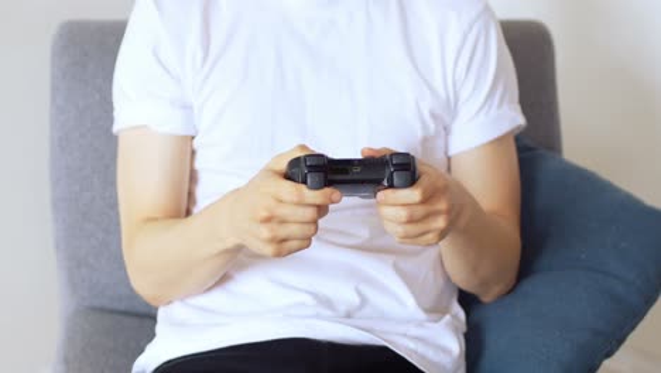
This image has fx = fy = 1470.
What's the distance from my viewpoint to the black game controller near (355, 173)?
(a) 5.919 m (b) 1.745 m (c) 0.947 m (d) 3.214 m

(b) 1.745 m

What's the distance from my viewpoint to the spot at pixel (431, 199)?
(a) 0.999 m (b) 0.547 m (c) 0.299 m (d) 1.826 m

(d) 1.826 m

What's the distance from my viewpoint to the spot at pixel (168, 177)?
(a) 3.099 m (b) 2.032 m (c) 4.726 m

(b) 2.032 m

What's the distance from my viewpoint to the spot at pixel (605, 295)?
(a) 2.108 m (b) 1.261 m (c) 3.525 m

(a) 2.108 m

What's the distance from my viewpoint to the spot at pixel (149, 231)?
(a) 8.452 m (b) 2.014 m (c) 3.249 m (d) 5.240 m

(b) 2.014 m

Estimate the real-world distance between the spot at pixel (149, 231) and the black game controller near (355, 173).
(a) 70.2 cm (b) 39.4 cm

(b) 39.4 cm

